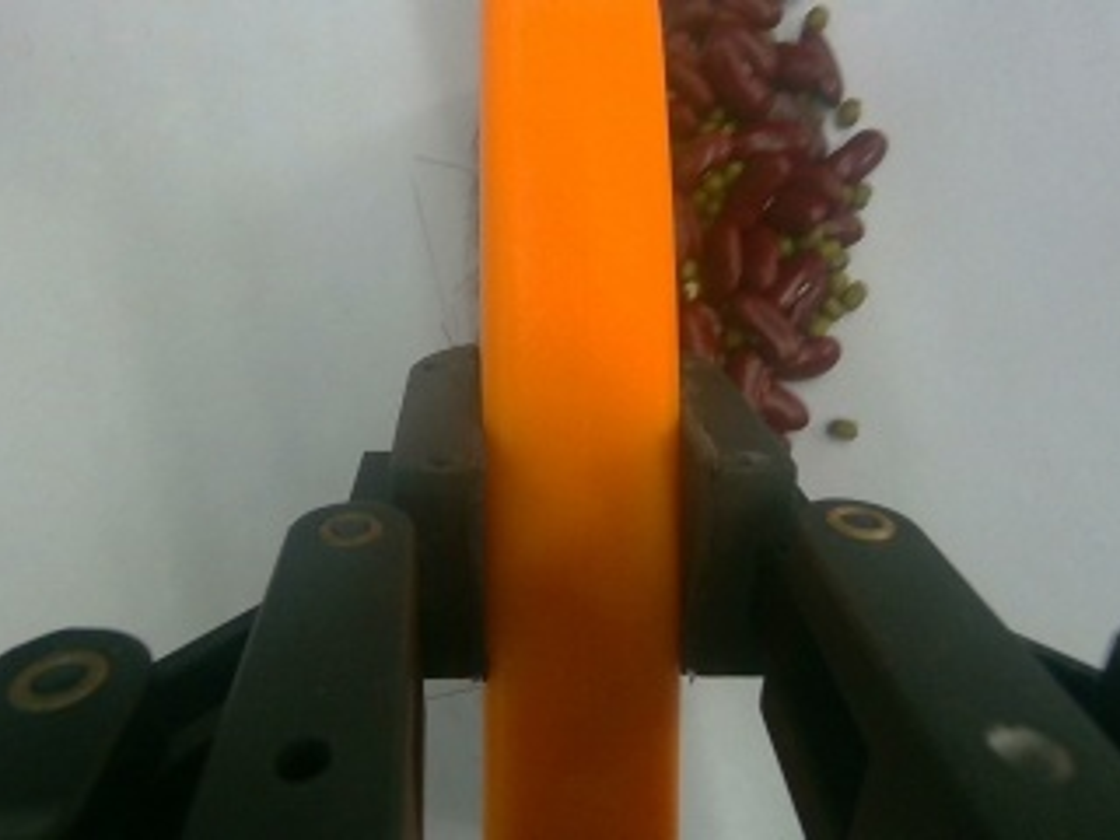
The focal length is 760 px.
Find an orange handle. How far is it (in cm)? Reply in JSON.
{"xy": [579, 222], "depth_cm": 7.8}
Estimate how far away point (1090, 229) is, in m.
0.149
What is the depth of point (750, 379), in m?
0.143
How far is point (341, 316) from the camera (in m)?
0.156
